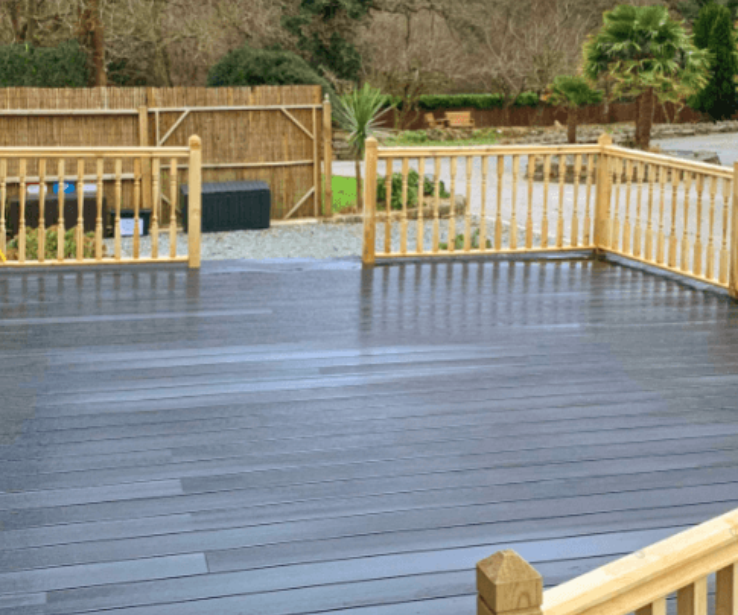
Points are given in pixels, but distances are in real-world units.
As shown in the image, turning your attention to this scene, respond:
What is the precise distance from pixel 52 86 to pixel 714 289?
13394 millimetres

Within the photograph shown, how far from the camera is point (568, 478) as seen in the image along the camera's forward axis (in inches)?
163

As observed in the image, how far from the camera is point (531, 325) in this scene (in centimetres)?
627

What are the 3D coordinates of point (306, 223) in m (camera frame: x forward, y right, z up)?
(16.78, -0.88, 1.19)

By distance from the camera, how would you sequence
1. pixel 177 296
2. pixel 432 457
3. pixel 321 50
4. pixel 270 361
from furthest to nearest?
1. pixel 321 50
2. pixel 177 296
3. pixel 270 361
4. pixel 432 457

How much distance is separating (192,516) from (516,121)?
2647cm

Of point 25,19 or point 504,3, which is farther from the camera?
point 504,3

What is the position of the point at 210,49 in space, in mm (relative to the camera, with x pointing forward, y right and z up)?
(19963, -2661, 4337)

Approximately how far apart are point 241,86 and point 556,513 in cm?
1491

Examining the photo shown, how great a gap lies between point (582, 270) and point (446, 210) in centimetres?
1087

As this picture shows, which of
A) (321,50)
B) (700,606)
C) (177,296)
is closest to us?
(700,606)

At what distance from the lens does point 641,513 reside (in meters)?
3.83

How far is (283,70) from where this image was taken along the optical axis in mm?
18208

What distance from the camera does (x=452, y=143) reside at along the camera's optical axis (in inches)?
1045

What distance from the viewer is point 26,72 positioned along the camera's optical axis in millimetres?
17912

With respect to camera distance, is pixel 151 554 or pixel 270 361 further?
pixel 270 361

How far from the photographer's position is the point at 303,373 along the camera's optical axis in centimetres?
536

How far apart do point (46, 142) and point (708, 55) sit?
52.1ft

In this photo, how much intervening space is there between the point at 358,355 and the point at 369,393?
601 mm

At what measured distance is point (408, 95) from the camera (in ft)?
89.8

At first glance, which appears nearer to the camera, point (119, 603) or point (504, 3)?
point (119, 603)

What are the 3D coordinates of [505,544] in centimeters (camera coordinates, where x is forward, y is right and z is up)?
(361, 41, -71)

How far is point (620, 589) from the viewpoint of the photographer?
1951 millimetres
